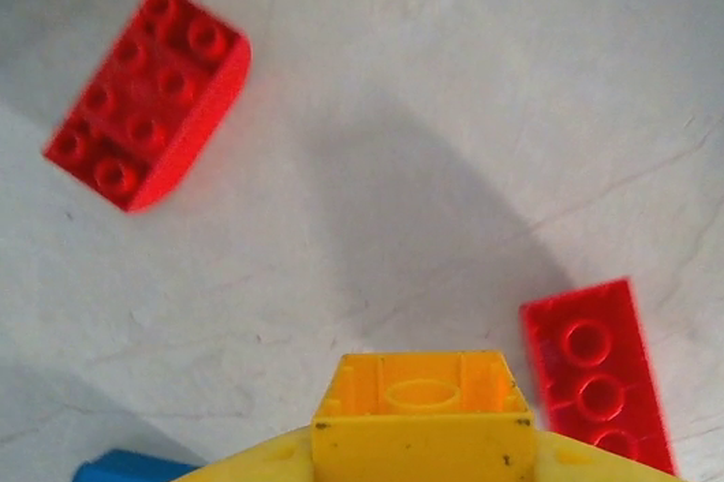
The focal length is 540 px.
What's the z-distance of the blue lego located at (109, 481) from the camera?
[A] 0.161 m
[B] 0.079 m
A
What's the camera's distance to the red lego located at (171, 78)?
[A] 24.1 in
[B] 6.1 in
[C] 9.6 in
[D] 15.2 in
B
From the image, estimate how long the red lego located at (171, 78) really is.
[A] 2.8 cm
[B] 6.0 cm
B
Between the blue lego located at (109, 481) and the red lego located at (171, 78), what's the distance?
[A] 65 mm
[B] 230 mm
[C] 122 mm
C
